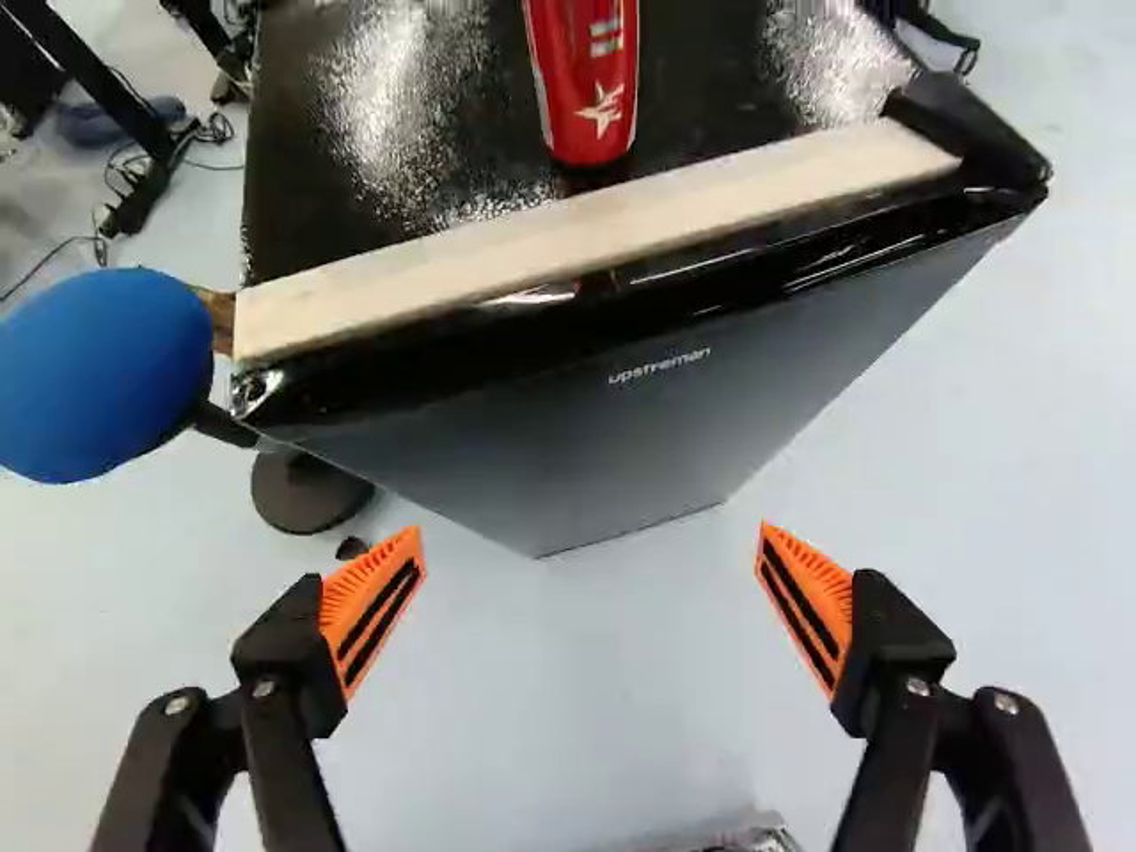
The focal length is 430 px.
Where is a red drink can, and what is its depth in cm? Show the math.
Location: (584, 87)
Edge pixels: (536, 84), (636, 84)
Span in the image = 636 − 536 = 100 px
True span ≈ 5.3 cm
Distance from the camera = focal length × true span / span in the image = 430 × 5.3 / 100 = 22.8 cm
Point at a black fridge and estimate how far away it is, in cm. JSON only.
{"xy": [551, 426], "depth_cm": 32.9}
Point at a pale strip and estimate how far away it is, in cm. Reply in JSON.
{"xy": [606, 231], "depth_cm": 24.2}
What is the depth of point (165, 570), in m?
1.02
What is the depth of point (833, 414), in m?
1.04
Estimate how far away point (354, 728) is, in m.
0.87
